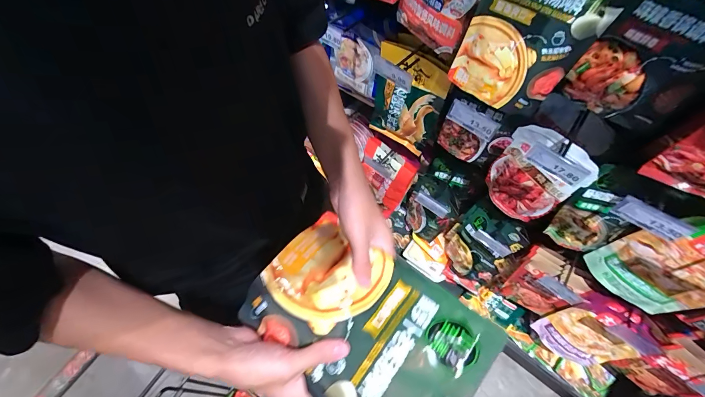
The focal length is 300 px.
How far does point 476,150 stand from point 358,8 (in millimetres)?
473

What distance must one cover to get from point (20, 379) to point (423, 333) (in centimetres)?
163.0

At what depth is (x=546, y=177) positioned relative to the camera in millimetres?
671

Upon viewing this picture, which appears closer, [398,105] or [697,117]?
[697,117]

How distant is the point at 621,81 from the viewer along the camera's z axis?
0.476 metres

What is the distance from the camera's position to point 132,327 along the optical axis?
301 millimetres

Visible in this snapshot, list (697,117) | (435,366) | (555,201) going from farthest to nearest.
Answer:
(555,201) > (697,117) > (435,366)

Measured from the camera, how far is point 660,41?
0.421 m

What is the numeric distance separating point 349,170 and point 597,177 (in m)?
0.534

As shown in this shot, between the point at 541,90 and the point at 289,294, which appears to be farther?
the point at 541,90

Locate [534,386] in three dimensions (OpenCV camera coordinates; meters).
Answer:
(0.706, 0.729, 1.169)

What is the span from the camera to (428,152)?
3.196 feet

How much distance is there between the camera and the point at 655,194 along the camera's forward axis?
61.2 cm

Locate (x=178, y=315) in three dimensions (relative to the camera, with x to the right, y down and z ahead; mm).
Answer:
(-187, 126, 325)

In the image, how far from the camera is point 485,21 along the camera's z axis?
49.1cm

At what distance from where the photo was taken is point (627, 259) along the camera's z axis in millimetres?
692

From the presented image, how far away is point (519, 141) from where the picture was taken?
693 mm

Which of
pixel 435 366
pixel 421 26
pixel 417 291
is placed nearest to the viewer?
pixel 435 366

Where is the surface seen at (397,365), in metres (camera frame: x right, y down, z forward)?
(0.046, 0.174, 0.314)

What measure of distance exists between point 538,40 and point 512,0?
0.073 m

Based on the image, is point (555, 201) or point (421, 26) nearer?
point (421, 26)

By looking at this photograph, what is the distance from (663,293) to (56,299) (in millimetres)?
1043

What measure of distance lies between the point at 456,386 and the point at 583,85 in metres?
0.535
